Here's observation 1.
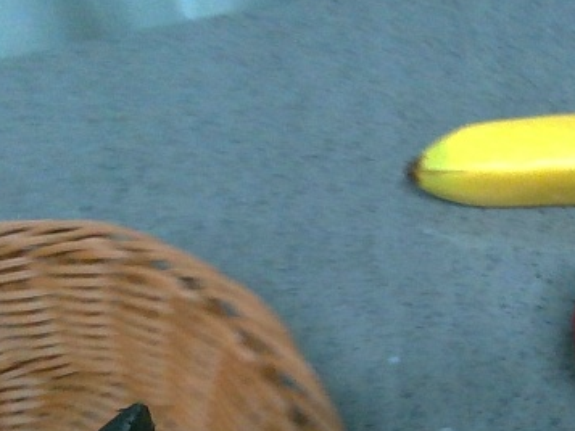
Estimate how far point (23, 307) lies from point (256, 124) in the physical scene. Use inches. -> 6 in
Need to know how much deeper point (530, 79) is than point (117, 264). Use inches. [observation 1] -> 5 in
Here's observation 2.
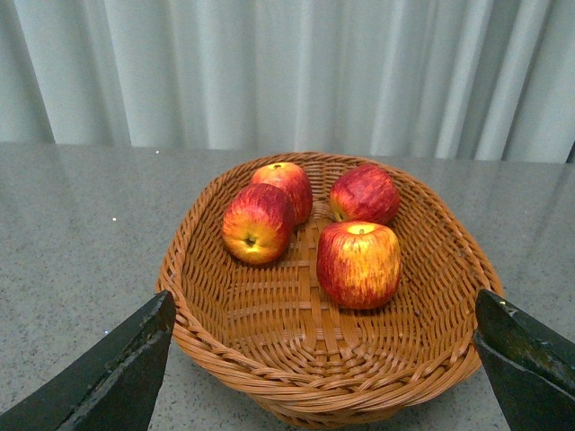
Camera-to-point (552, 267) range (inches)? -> 15 in
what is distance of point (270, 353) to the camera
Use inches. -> 10 in
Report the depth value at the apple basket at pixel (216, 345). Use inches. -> 7 in
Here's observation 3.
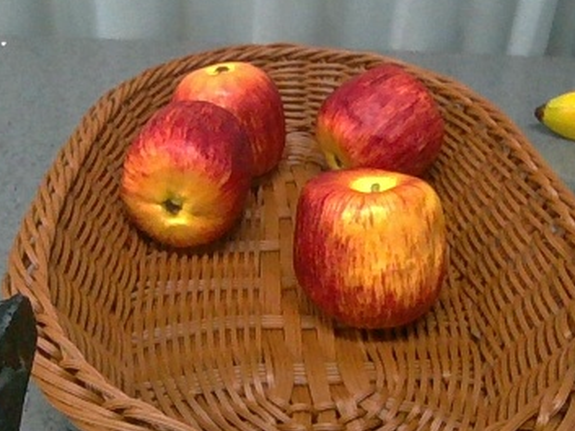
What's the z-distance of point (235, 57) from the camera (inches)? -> 17 in
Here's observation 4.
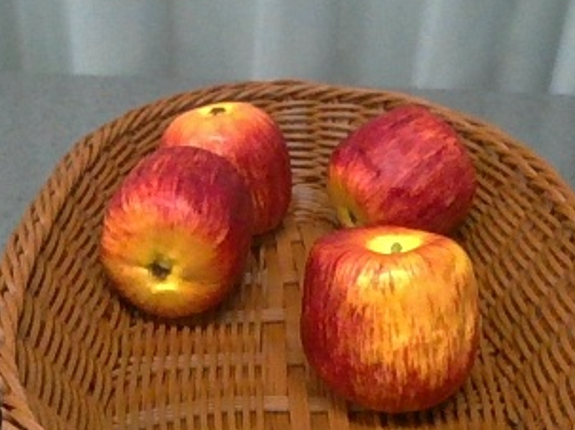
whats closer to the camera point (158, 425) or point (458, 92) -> Point (158, 425)
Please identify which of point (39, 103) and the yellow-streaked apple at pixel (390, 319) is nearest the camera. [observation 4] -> The yellow-streaked apple at pixel (390, 319)
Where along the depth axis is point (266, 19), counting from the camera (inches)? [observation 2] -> 23 in
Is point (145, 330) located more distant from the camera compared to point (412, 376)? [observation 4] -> Yes
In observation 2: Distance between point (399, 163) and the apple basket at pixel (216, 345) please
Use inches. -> 21 in
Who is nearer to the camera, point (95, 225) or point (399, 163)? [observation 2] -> Point (95, 225)
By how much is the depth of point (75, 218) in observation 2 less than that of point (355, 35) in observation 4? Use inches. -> 10 in
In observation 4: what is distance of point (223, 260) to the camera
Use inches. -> 12 in
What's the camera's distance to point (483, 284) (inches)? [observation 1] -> 11 in
